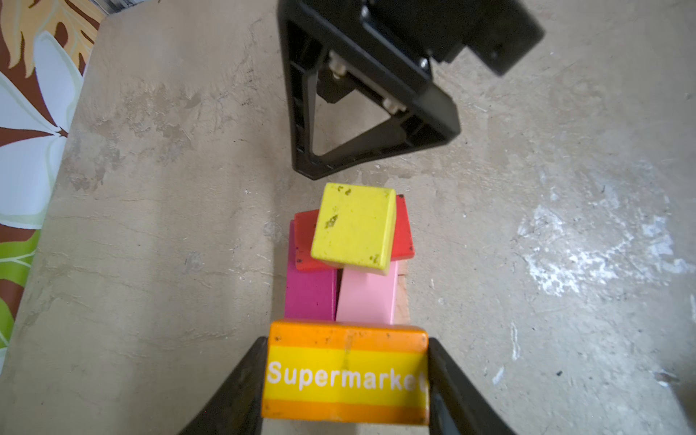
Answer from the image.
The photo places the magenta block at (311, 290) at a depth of one hundred thirty-three millimetres.
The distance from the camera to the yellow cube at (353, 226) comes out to ninety-four millimetres.
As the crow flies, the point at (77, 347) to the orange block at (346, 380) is two hundred forty-three millimetres.
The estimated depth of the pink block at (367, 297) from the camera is one hundred twenty-five millimetres.
